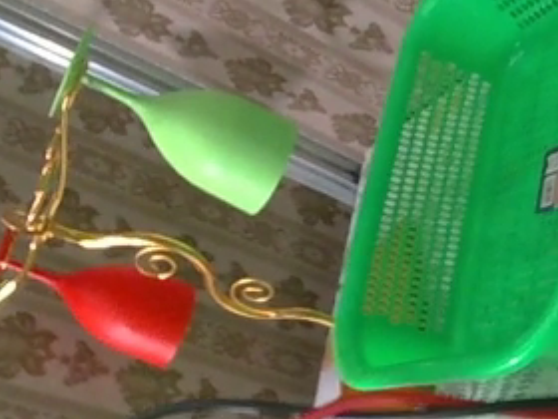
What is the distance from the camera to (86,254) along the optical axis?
84.7 centimetres

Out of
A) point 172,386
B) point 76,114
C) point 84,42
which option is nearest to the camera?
point 84,42

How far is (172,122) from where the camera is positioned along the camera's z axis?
60.6 centimetres

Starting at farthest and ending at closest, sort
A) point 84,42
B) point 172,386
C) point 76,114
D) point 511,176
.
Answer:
1. point 76,114
2. point 172,386
3. point 511,176
4. point 84,42

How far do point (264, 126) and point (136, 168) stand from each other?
327mm

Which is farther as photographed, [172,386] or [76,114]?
[76,114]

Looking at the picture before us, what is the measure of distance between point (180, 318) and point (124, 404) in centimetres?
16.0

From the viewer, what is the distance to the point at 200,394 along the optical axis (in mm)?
849

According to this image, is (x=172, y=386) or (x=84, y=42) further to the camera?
(x=172, y=386)

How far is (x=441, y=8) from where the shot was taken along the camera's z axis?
0.687 metres

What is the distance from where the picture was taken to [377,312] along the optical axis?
60.5cm

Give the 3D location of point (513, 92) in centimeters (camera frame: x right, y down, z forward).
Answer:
(20.6, -10.3, 67.9)

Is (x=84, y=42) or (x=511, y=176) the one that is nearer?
(x=84, y=42)

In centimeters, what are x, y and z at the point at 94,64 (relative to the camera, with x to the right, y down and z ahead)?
(-19.2, -15.1, 88.7)

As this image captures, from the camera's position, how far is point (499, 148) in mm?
664

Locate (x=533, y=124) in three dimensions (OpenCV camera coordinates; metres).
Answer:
(0.209, -0.070, 0.629)

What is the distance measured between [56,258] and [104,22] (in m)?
0.254

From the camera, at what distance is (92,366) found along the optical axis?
2.663ft

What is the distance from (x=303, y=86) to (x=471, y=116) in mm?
259

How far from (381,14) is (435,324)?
0.317 meters

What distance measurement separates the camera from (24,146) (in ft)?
2.822

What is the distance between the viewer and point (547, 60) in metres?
0.648

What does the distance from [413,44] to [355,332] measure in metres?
0.264
